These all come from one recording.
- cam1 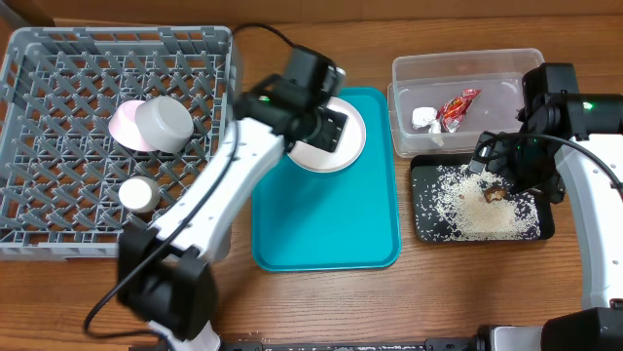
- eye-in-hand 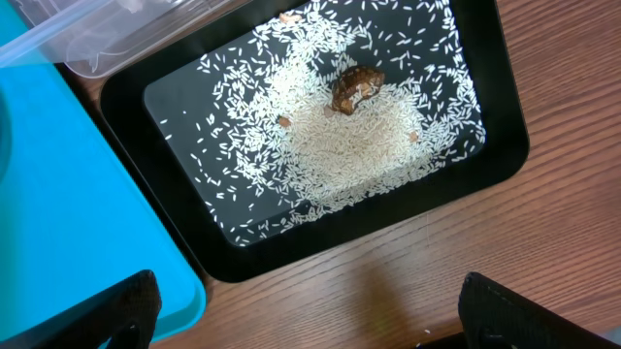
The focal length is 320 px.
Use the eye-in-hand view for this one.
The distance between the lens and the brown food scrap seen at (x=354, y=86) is 231 mm.
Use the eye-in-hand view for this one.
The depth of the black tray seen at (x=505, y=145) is 251 mm.
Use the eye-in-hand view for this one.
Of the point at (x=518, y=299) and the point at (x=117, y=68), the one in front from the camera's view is the point at (x=518, y=299).
